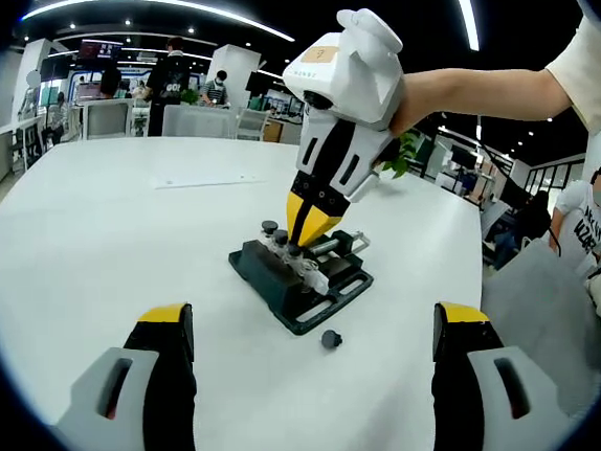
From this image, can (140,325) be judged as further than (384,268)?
No

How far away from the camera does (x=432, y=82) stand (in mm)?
135

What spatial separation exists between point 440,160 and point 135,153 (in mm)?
6041

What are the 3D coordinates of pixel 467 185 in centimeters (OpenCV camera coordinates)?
(376.4, -83.8, 389.4)

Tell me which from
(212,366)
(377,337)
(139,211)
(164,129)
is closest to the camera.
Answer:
(212,366)

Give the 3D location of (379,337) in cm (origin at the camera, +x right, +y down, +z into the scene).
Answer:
(8.6, 12.6, 21.2)

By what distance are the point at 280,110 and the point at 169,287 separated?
231.86 inches

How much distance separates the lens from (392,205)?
683 mm

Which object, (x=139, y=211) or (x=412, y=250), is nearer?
(x=139, y=211)

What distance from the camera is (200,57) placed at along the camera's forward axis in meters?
3.98

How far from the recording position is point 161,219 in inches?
11.92

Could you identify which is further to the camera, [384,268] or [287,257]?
[384,268]

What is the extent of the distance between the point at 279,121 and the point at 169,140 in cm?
418.9

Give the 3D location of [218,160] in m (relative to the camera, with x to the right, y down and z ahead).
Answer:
(-0.265, -0.205, 0.654)

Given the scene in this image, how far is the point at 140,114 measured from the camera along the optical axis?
81.38 inches

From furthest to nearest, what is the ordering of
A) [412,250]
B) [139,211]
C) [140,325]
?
[412,250]
[139,211]
[140,325]

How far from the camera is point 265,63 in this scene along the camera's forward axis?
4354 millimetres

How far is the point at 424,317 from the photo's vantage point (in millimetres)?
248

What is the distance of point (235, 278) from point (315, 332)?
11.0 cm

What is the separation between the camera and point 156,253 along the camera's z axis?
23.7cm

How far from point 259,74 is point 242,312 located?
12.500ft

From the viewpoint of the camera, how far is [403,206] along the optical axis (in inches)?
28.00

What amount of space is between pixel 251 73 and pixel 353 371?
3.88 metres
